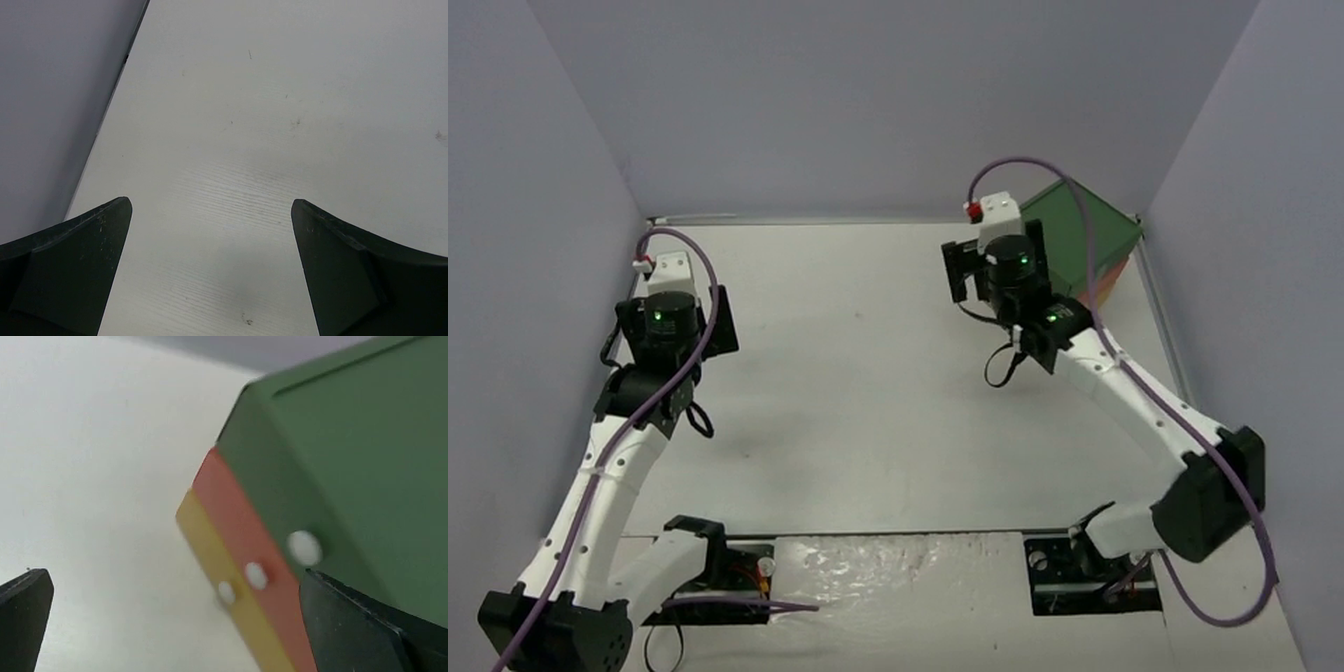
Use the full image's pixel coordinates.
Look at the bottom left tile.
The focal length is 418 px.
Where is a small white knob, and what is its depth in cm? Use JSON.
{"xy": [301, 547], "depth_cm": 24.4}
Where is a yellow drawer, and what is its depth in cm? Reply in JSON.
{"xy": [208, 549], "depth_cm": 37.9}
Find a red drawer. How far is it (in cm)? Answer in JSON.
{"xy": [235, 517], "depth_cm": 30.9}
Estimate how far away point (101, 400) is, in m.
0.46
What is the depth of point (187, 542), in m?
0.42
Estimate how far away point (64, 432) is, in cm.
43.7
